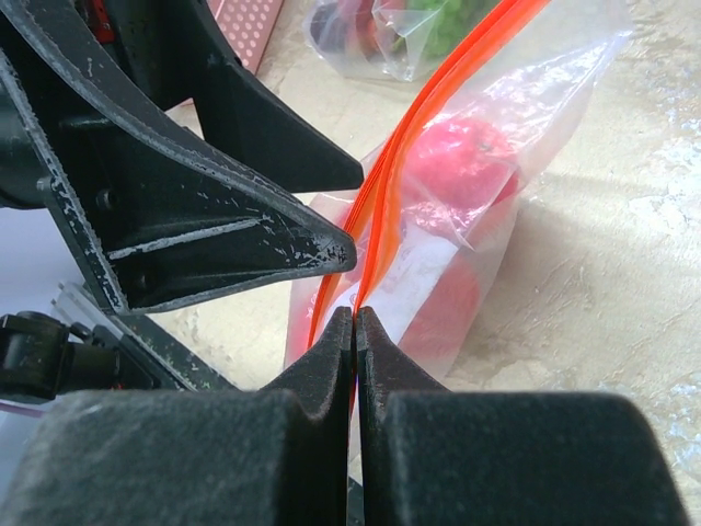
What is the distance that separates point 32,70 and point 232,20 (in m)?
0.53

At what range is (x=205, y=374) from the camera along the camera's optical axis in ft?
1.50

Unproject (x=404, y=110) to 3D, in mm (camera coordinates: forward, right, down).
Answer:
(412, 45, -152)

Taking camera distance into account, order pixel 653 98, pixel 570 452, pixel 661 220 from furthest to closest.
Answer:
1. pixel 653 98
2. pixel 661 220
3. pixel 570 452

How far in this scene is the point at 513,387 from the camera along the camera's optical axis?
0.28 meters

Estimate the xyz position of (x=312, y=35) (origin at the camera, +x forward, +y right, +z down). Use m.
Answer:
(0.465, -0.049, -0.254)

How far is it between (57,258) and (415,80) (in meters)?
0.66

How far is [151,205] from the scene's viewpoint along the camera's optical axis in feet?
0.45

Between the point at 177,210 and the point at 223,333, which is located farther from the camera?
the point at 223,333

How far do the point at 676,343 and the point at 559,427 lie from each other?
260 mm

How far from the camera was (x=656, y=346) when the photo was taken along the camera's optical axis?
9.46 inches

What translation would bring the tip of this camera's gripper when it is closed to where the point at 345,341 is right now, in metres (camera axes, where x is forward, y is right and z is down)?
(-0.040, -0.002, 0.003)

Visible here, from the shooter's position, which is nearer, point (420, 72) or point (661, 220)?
point (661, 220)

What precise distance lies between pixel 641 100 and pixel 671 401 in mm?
196

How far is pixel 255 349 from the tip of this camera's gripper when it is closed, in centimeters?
30.2

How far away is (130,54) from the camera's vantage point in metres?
0.16

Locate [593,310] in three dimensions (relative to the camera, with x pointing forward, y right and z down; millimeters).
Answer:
(264, 146, 26)

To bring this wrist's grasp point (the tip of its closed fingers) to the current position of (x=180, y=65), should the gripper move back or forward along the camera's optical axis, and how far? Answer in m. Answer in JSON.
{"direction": "forward", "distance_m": 0.043}

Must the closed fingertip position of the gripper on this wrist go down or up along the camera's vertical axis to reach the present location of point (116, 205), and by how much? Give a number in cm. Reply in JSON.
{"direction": "up", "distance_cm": 3.6}

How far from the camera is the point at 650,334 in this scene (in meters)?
0.24

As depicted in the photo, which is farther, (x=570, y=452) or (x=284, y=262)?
(x=284, y=262)

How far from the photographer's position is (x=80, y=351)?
498 millimetres

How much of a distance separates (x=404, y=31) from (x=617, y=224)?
0.22 meters

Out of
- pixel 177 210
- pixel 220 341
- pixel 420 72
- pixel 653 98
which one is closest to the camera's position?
pixel 177 210

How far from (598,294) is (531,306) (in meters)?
0.04

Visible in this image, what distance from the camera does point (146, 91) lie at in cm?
16.8

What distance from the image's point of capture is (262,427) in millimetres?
33
